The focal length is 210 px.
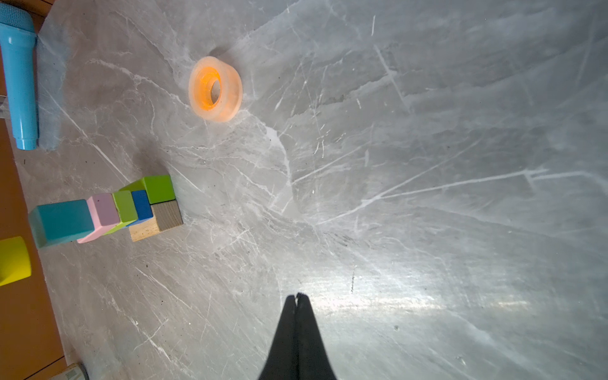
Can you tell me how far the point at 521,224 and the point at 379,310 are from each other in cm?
10.3

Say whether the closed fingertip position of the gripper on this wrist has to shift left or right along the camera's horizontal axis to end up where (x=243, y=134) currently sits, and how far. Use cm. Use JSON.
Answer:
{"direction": "left", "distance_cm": 5.0}

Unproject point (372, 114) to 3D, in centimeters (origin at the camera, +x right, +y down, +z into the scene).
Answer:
(5.3, -4.6, 15.1)

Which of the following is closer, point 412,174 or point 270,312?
point 412,174

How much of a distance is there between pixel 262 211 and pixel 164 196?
0.424ft

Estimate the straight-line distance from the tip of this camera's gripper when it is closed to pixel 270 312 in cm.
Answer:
14.0

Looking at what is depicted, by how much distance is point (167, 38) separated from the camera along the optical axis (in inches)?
9.32

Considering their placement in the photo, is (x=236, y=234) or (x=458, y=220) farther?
(x=236, y=234)

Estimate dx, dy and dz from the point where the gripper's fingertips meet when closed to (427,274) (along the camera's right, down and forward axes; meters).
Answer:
(0.091, 0.007, 0.052)

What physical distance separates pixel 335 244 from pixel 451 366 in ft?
0.350

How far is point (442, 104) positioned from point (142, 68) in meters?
0.321

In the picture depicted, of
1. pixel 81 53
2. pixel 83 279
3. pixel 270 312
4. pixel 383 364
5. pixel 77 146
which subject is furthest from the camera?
pixel 83 279

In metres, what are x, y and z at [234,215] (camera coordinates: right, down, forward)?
(-0.064, 0.030, 0.220)

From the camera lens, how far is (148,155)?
275 mm

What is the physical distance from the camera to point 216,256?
23.8 centimetres

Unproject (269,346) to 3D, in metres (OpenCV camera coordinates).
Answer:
(-0.029, 0.155, 0.218)

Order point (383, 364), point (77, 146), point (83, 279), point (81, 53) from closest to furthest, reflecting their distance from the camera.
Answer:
point (383, 364) → point (81, 53) → point (77, 146) → point (83, 279)

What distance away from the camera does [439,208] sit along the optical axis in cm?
13.9

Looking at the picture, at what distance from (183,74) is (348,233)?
230mm

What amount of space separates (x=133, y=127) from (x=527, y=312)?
0.412 meters

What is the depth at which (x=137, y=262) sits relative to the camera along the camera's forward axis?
0.316m

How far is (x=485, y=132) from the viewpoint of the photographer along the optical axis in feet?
0.411

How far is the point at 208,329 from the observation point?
0.850 feet

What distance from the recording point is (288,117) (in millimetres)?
181

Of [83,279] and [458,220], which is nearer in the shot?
[458,220]

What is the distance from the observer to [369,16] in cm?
14.5

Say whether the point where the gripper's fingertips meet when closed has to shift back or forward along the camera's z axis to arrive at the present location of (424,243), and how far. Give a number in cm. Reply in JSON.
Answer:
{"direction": "forward", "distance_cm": 5.1}
